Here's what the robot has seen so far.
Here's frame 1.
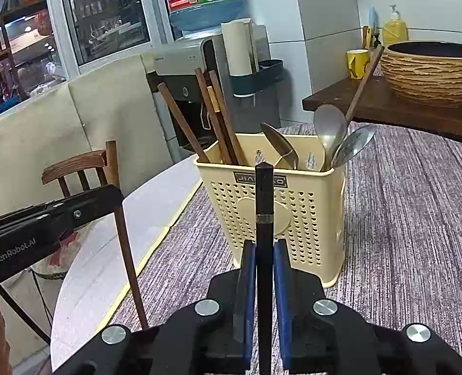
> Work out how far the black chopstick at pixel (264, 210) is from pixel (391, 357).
6.8 centimeters
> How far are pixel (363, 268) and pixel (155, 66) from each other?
99.8 centimeters
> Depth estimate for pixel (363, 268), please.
32.3 centimeters
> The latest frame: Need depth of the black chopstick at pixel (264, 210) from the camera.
11.1 centimeters
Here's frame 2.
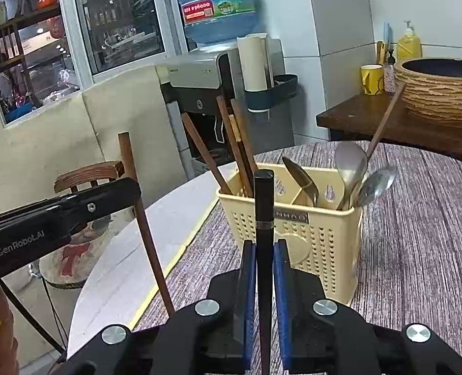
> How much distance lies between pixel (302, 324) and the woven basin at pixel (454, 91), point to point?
76.5 centimeters
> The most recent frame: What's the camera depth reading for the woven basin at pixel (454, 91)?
56.2 centimeters
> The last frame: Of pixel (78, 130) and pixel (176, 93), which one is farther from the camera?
Pixel (176, 93)
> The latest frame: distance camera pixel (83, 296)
43.3 centimeters
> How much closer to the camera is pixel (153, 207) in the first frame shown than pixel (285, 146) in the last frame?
57.1 centimeters
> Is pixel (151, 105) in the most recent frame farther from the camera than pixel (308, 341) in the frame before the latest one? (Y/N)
Y
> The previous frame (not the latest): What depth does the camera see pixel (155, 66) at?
103.6 centimeters
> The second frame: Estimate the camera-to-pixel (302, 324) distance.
7.1 centimeters
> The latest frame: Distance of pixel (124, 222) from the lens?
81.4 centimeters
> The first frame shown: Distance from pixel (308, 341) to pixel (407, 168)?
49.7 centimeters
